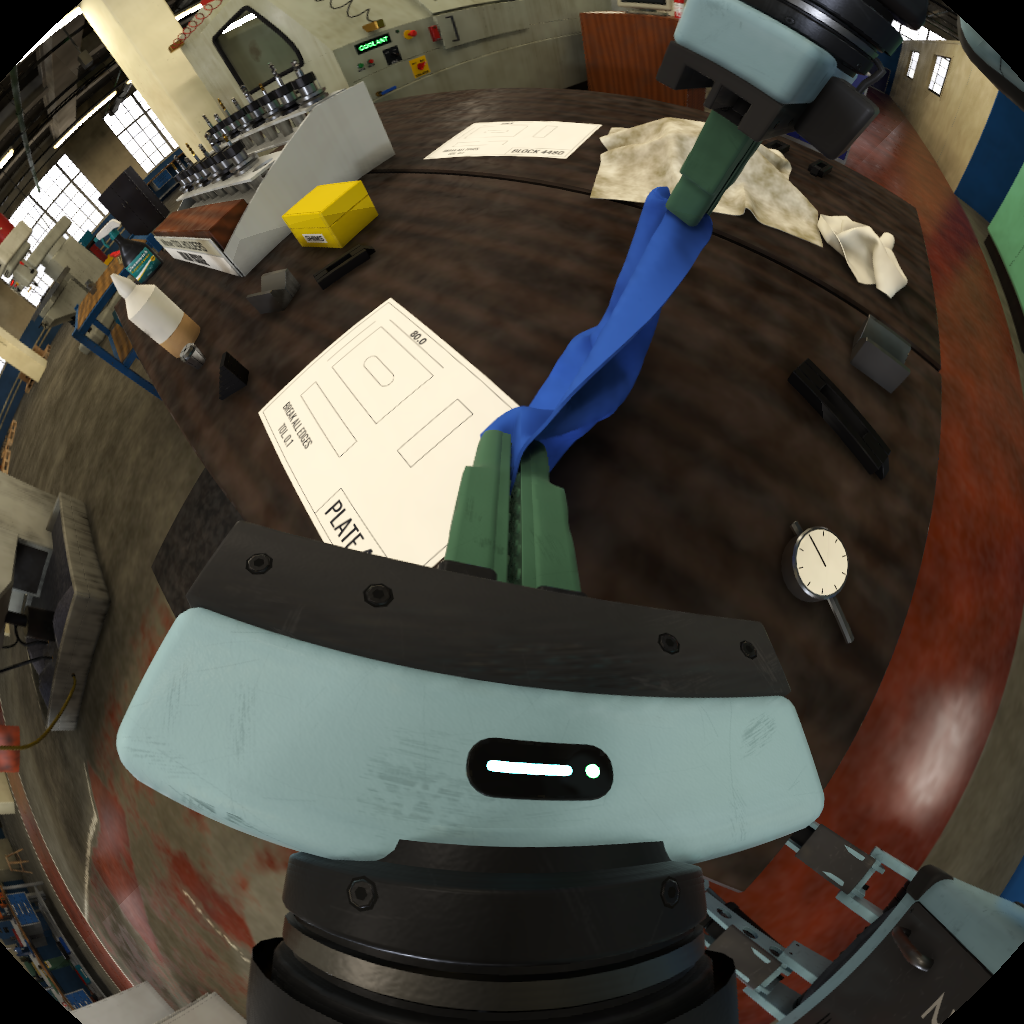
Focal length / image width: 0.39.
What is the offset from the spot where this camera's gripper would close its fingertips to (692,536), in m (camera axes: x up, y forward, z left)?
(-0.039, 0.131, -0.137)

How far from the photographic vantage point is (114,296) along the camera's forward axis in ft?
9.13

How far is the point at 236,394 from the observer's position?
0.43 meters

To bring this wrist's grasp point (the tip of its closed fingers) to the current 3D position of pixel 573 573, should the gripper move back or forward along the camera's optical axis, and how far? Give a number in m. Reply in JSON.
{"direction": "back", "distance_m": 0.058}

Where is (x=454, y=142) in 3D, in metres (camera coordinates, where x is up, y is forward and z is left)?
(0.753, 0.571, 0.117)

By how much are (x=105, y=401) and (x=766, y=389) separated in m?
4.36

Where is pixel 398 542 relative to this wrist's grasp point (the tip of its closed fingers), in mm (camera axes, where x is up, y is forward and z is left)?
(-46, 171, 92)

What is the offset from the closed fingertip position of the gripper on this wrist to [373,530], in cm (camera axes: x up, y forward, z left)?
(-3.6, 17.8, 11.7)

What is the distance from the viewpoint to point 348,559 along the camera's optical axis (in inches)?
2.45

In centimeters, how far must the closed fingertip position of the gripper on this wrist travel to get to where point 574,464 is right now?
17.3

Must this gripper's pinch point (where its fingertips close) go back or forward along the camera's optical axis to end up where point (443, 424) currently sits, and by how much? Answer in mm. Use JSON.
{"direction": "forward", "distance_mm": 196}

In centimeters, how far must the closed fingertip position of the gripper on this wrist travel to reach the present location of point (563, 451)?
15.0

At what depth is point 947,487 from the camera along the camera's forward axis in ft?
2.99

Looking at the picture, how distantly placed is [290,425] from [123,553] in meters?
2.31

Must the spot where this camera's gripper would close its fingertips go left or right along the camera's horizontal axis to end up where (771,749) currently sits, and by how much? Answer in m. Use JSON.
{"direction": "right", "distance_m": 0.045}

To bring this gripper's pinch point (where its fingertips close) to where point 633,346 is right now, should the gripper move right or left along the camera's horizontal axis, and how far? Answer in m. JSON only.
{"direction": "right", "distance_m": 0.062}

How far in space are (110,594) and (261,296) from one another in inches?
93.53

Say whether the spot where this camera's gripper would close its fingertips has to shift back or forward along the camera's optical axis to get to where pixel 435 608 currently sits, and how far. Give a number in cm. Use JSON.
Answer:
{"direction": "back", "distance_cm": 9.2}

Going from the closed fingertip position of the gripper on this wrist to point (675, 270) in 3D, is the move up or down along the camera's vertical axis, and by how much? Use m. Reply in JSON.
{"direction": "up", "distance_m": 0.095}

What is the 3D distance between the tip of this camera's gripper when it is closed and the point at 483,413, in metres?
0.20
